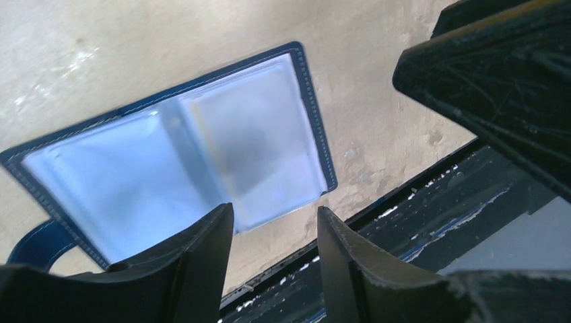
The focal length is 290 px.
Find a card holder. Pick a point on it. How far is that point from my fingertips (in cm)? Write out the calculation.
Where the fingertips would meet: at (274, 211), depth ≈ 14.8 cm
Card holder: at (217, 142), depth ≈ 16.6 cm
Forward = object depth − fingertip depth = 16.6 − 14.8 = 1.8 cm
Right of the fingertips ≈ -3.4 cm
Down from the fingertips ≈ -3.6 cm
Total distance = √(forward² + right² + down²) = √(1.8² + (-3.4)² + (-3.6)²) = 5.3 cm
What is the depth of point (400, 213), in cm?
24.7
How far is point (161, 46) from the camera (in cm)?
14.1
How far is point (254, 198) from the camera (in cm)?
18.9
